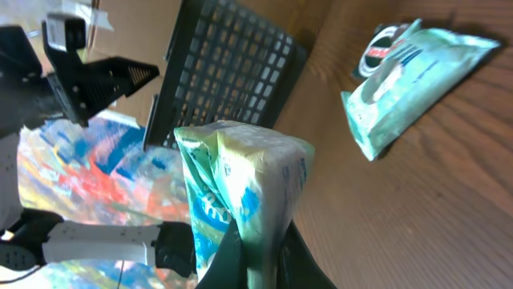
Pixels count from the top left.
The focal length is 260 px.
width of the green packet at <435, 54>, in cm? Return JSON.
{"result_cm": 5.6}
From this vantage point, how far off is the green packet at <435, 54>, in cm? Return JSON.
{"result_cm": 19.6}
